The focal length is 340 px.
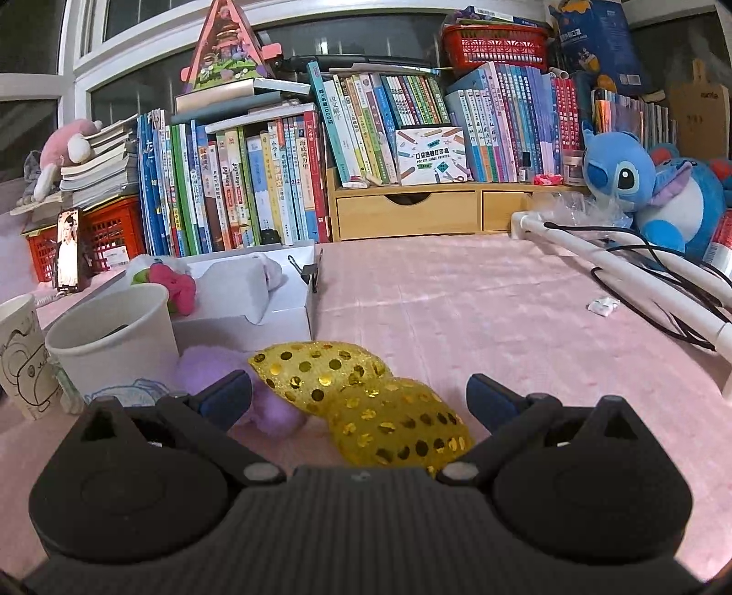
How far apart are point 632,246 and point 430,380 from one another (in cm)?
28.4

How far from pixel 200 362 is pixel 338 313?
0.170 metres

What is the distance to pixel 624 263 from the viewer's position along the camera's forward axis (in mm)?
268

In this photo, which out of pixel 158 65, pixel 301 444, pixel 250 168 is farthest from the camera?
pixel 158 65

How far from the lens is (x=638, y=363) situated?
0.625ft

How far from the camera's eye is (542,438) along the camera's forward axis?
7.0cm

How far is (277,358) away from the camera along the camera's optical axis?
0.528 feet

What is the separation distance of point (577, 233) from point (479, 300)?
21.2 cm

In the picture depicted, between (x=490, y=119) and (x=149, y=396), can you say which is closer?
(x=149, y=396)

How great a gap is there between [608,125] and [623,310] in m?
0.414

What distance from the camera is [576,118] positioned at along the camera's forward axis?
19.52 inches

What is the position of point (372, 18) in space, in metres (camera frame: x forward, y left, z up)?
(0.620, -0.023, 0.657)

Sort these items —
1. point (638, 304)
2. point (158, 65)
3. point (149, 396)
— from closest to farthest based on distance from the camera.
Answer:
point (149, 396) < point (638, 304) < point (158, 65)

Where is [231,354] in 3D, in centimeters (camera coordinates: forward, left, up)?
(17.2, 7.0, -3.3)

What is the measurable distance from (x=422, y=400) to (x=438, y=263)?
1.033ft

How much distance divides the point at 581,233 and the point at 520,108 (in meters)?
0.283

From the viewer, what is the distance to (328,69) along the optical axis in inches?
20.58

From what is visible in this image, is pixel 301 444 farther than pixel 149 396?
Yes

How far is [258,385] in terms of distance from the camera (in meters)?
0.160

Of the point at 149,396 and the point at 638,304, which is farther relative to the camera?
the point at 638,304

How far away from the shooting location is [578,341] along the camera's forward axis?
231 millimetres

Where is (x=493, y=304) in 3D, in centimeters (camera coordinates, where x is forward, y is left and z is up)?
(30.7, -12.4, -1.0)

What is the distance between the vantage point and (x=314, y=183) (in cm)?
54.2
